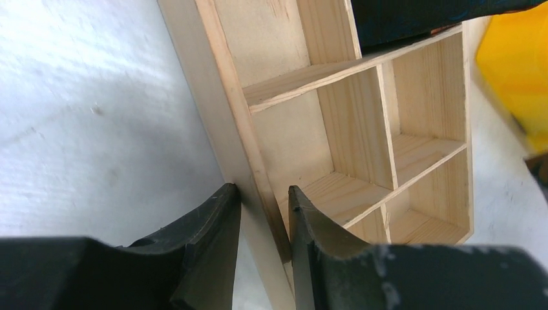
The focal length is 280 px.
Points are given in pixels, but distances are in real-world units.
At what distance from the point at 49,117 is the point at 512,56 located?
13.34 inches

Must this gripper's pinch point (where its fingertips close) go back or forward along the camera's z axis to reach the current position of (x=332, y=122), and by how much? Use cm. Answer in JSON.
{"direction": "forward", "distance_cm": 3.5}

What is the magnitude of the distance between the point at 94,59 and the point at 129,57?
0.57 inches

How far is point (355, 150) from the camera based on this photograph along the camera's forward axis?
0.178m

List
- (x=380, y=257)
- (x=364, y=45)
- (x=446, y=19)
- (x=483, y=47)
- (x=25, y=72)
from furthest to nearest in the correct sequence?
(x=483, y=47)
(x=364, y=45)
(x=446, y=19)
(x=25, y=72)
(x=380, y=257)

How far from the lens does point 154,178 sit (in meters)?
0.145

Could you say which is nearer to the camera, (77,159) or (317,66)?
(77,159)

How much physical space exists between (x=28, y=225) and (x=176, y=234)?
0.092 meters

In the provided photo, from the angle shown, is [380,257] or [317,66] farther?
[317,66]

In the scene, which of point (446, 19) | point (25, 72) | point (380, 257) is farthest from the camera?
point (446, 19)

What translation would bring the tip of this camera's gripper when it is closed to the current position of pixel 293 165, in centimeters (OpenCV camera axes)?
(1.9, -1.3, 3.5)

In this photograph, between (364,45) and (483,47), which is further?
(483,47)

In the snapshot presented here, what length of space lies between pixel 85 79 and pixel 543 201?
1.942 feet

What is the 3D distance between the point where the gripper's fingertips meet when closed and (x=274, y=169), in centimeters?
3.1

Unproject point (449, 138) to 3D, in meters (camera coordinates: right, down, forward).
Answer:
(0.129, -0.015, 0.202)

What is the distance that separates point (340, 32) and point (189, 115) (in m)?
0.094

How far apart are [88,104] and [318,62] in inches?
4.98

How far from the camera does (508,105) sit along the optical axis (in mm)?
308

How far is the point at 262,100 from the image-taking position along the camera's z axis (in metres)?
0.120

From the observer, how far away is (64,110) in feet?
0.397

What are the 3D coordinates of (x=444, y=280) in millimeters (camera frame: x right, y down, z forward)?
(19, 13, 30)

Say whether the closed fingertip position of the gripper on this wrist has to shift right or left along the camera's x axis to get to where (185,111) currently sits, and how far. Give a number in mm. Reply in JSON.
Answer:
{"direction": "left", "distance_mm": 40}

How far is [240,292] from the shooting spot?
84 millimetres

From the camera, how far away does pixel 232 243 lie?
0.240 feet

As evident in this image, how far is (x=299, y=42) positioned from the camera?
171mm

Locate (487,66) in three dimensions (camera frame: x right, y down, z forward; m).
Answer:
(0.206, -0.088, 0.264)

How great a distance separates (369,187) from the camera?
17.6 centimetres
